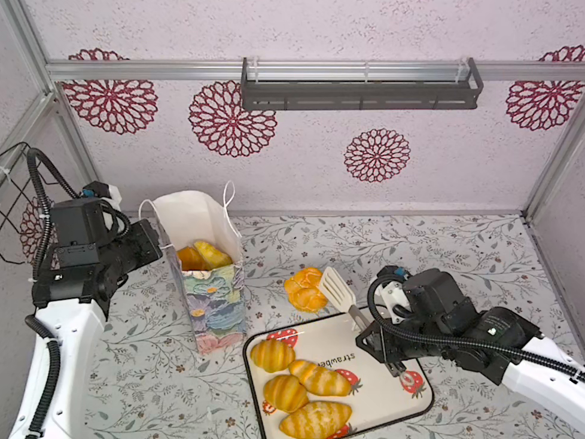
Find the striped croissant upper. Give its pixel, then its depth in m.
(211, 255), 0.952 m
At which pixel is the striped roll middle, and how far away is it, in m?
(328, 381), 0.894 m
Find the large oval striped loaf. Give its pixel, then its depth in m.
(316, 420), 0.832 m
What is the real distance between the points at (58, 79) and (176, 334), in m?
0.60
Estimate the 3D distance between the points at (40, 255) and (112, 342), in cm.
48.1
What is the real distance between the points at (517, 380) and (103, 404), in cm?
77.7
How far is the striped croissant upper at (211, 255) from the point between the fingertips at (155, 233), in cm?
17.7
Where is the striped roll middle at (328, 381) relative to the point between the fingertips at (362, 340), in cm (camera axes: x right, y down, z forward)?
-5.1, 10.8, 12.9
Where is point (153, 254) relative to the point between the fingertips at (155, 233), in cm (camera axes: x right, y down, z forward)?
2.8, 3.8, -9.8
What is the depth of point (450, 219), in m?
1.24
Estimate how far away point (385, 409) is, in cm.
88.2
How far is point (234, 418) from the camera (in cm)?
88.8
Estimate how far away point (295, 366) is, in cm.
93.2
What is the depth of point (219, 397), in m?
0.92
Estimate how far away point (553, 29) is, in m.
0.90
